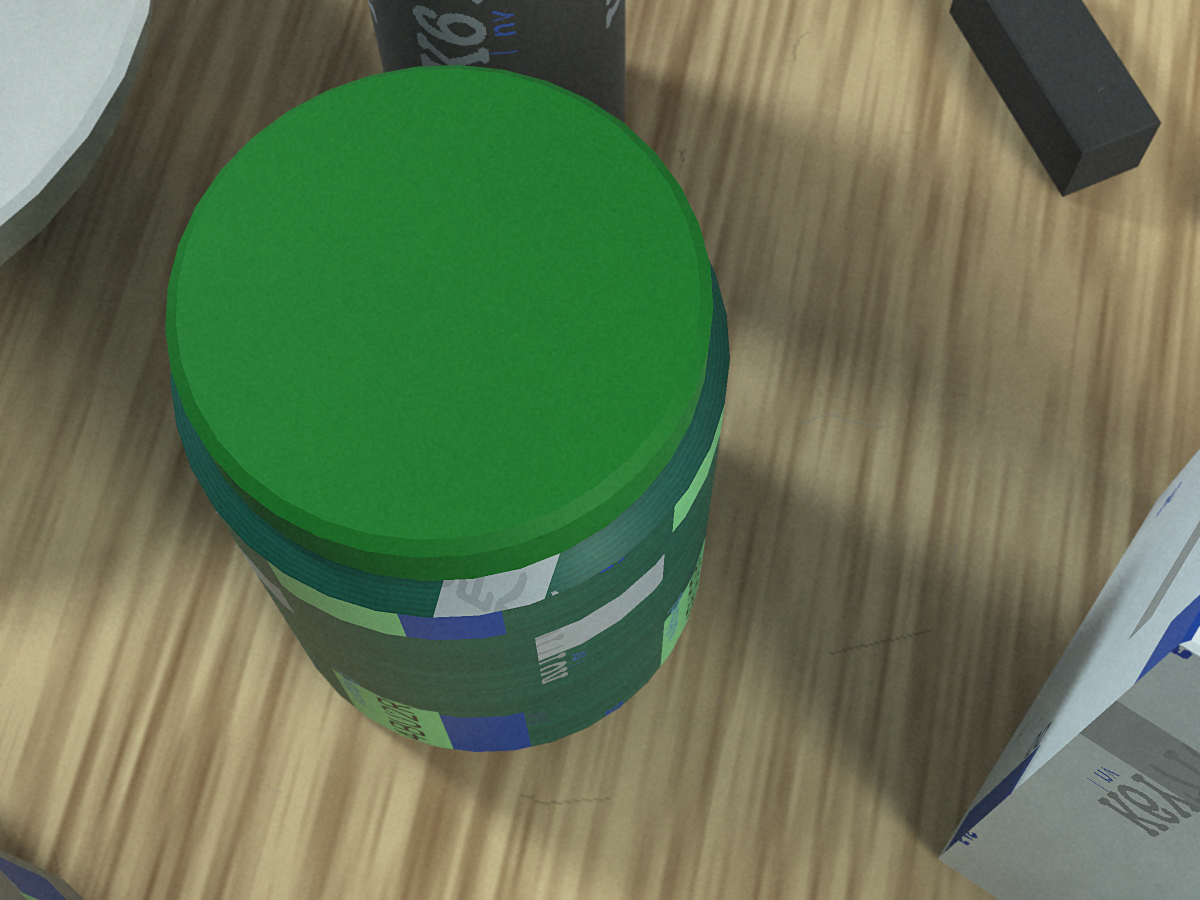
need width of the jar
8.4 centimeters
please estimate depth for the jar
25.3 centimeters
